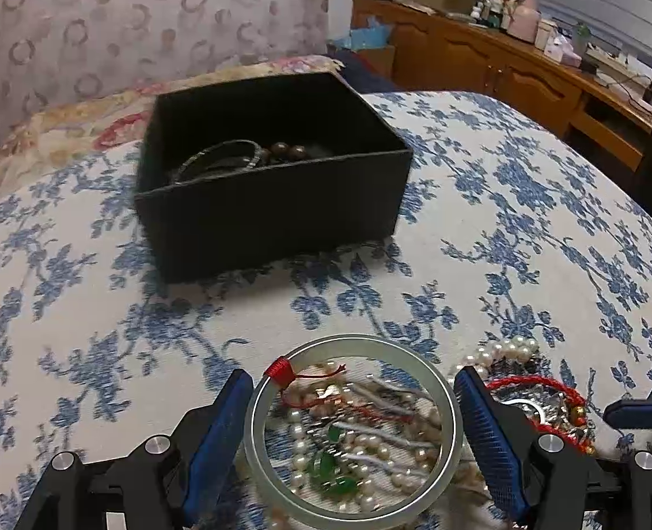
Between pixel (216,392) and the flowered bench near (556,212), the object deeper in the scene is the flowered bench near (556,212).
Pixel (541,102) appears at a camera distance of 42.1 inches.
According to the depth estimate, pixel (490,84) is 49.0 inches from the camera.
